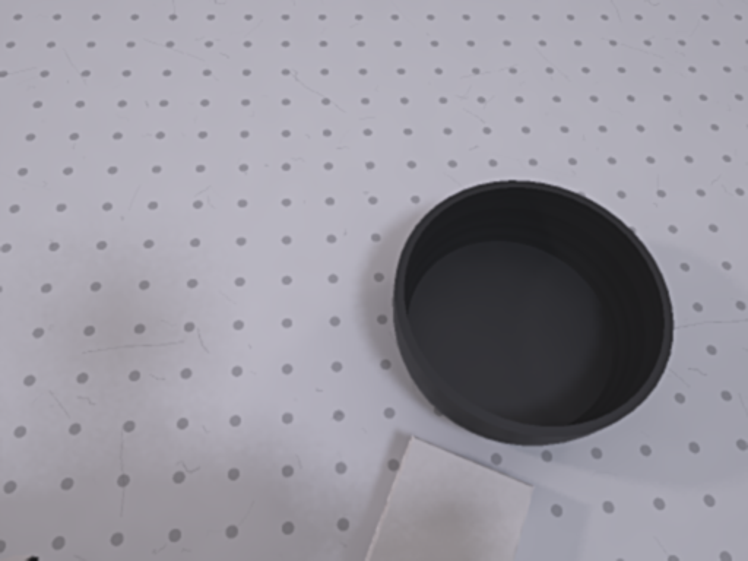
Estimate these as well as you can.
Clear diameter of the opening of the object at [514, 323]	7.9 cm
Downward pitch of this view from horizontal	64°
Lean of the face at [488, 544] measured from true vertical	90°
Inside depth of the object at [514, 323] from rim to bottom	2.9 cm
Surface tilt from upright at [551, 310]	90°
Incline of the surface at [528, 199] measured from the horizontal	88°
